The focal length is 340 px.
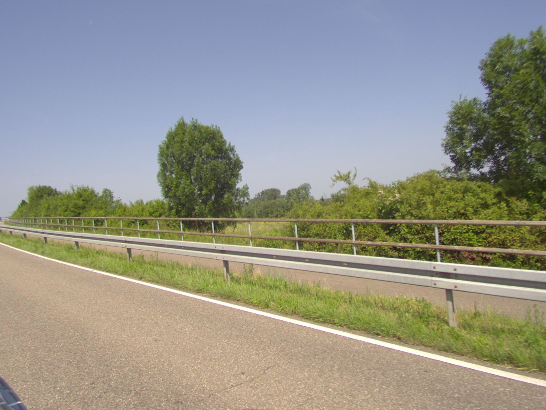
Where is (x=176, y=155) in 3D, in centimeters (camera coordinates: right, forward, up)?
(-486, 1684, 241)

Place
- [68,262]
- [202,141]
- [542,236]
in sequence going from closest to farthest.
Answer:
[542,236] → [68,262] → [202,141]

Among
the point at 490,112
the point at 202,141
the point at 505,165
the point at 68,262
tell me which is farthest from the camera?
the point at 202,141

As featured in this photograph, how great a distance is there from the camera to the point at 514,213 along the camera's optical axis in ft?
26.4

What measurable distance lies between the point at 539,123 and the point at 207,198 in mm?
13087

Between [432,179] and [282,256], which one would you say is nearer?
[432,179]

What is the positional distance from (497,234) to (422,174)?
7.84 ft

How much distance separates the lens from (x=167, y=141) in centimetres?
1730

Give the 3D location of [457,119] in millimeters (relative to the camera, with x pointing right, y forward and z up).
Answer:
(4954, 9396, 2242)

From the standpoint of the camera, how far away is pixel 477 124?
8.98 metres

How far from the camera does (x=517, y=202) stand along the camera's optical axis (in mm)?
8203

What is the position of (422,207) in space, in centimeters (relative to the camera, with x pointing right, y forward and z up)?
(385, 900, -6)

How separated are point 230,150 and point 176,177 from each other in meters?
3.54

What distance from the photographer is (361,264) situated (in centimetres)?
926

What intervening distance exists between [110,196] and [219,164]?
55.5 ft

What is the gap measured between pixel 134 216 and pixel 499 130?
61.4 feet

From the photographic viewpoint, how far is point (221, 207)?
18914mm

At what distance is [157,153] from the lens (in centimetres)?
1746

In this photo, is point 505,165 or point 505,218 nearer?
point 505,218

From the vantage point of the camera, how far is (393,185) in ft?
35.6

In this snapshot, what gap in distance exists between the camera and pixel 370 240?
391 inches

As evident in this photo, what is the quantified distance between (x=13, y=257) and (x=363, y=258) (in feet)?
44.7

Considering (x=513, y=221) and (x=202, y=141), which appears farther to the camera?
(x=202, y=141)
